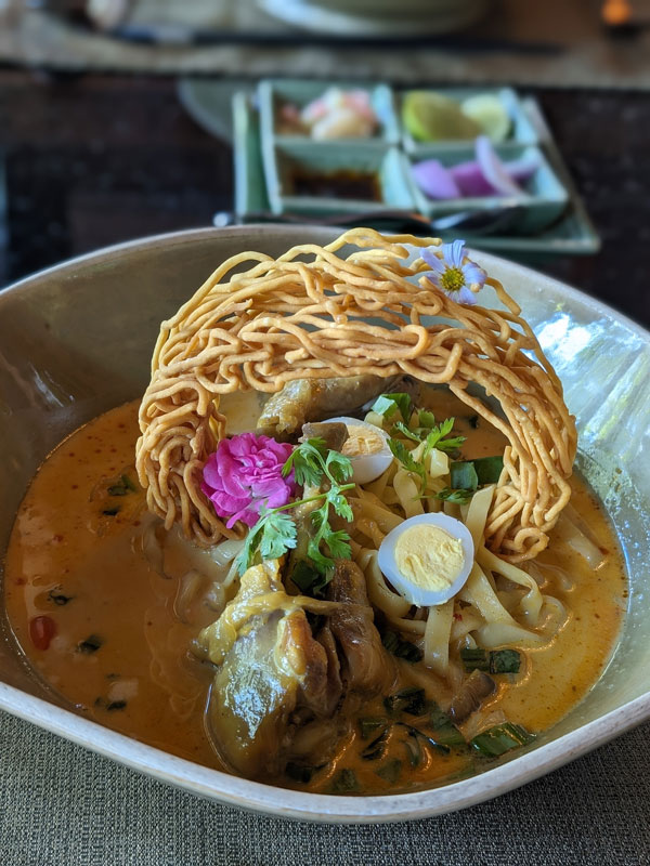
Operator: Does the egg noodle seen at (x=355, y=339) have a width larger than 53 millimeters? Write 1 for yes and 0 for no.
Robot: 1
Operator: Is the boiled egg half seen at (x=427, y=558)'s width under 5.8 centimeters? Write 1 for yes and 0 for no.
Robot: 1
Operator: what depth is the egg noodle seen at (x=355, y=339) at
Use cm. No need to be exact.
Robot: around 33 centimeters
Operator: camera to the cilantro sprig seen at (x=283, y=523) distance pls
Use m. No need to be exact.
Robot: around 0.36 meters
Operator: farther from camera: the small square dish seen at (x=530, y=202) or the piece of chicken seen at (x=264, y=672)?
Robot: the small square dish
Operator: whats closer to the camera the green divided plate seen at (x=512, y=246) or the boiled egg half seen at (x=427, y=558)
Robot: the boiled egg half
